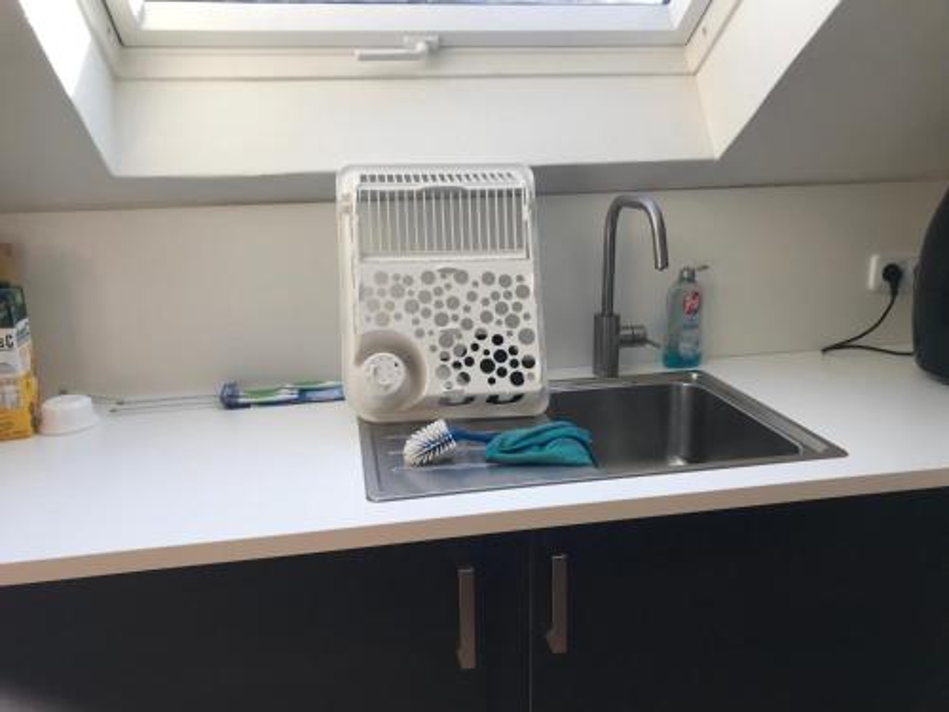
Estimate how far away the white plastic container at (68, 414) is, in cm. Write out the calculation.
Endpoints: (40, 415), (97, 415)
True size ≈ 9.2 cm
Apparent size = 97 − 40 = 57 px
Focal length ≈ 760 px
Depth = focal length × true size ÷ apparent size = 760 × 9.2 ÷ 57 = 122.7 cm
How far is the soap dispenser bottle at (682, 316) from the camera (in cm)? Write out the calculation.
Endpoints: (688, 265), (680, 369)
True size ≈ 20.5 cm
Apparent size = √((688 − 680)² + (369 − 265)²) = 104 px
Depth = focal length × true size ÷ apparent size = 760 × 20.5 ÷ 104 = 149.8 cm
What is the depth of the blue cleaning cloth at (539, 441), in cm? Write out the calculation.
Endpoints: (485, 445), (591, 445)
True size ≈ 15.3 cm
Apparent size = 591 − 485 = 106 px
Depth = focal length × true size ÷ apparent size = 760 × 15.3 ÷ 106 = 109.7 cm
